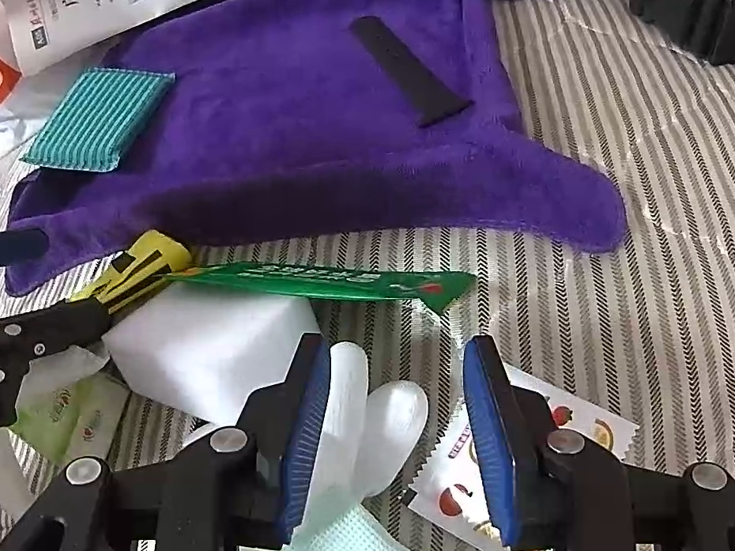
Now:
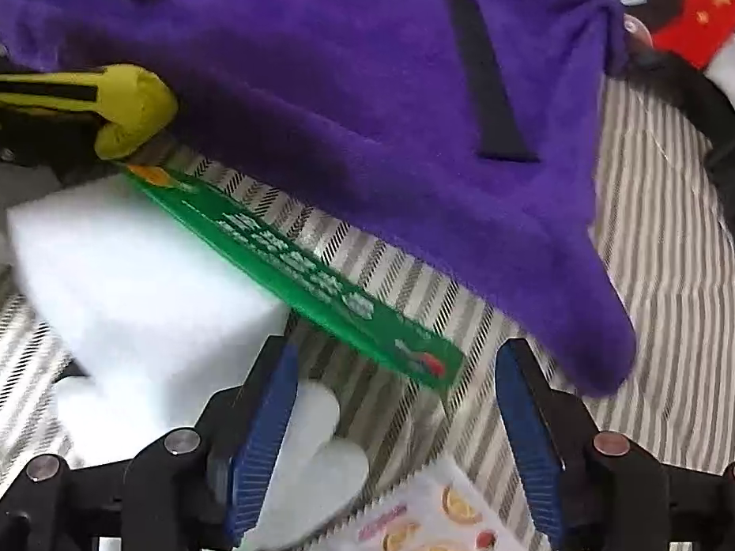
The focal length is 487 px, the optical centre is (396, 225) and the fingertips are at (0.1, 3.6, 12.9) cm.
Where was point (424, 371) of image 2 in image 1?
[420, 294]
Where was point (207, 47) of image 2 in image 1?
[196, 175]
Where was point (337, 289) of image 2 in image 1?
[344, 276]
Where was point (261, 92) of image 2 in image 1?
[241, 179]
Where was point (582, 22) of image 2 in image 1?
out of view
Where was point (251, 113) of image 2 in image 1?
[233, 194]
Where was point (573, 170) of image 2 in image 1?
[484, 93]
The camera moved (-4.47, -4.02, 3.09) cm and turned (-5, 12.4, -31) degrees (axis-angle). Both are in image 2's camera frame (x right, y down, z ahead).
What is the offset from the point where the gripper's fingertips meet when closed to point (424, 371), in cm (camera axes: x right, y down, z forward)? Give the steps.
Match in image 1: (420, 294)
Lens distortion: small
With the camera's turn undone = (420, 294) rotated by (5, -12.4, 31) degrees = (291, 228)
Shift in y = 228 - 371 = -143 px
Pixels from centre = 228 - 225 = 3 px
Depth = (focal length * move down - pixels from centre * move ahead) / shift = (487 * (-4.02) - 3 * 3.09) / (-143) = (-1957.74 - 9.27) / (-143) = -1967.01 / (-143) = 13.8 cm
Right of the camera ~ 0.8 cm
Down from the camera ~ 4.3 cm
Offset = (right, down, depth) - fingertips = (0.8, 4.3, 13.8) - (0.1, 3.6, 12.9) = (0.7, 0.7, 0.9) cm
Would the fingertips close on that exact spot? maybe
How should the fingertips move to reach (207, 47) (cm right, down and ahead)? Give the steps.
Match in image 1: (196, 175)
Lens distortion: too large to triangulate
Depth ~ 21.5 cm
Right of the camera ~ -9.3 cm
Down from the camera ~ -8.8 cm
Offset = (right, down, depth) - fingertips = (-9.3, -8.8, 21.5) - (0.1, 3.6, 12.9) = (-9.4, -12.4, 8.6) cm
Would the fingertips close on that exact spot? no
